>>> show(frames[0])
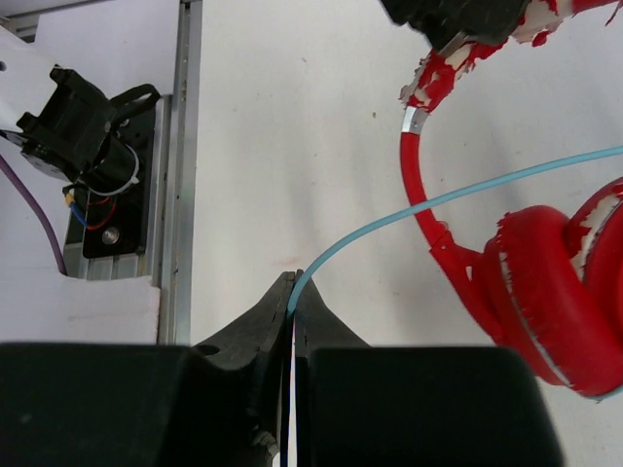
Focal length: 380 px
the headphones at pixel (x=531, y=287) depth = 16.1 centimeters
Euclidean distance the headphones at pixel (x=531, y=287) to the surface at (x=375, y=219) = 22.8 centimeters
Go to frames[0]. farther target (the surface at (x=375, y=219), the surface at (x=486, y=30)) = the surface at (x=375, y=219)
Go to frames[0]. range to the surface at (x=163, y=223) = 43.0 centimeters
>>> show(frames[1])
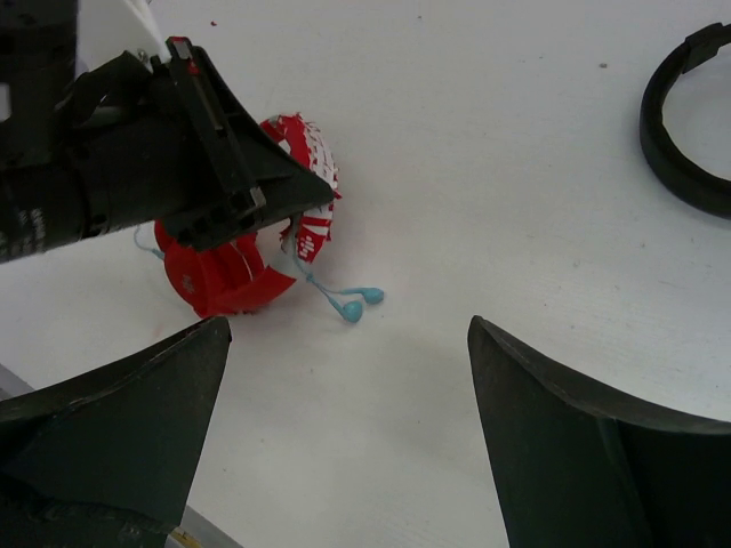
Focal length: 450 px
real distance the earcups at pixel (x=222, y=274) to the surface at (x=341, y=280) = 9.9 centimeters
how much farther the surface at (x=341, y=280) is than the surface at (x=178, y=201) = 15.9 centimeters
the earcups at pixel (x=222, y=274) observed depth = 35.0 centimeters
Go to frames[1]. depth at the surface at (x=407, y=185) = 40.8 centimeters
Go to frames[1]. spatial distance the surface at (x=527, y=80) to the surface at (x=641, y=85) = 9.4 centimeters
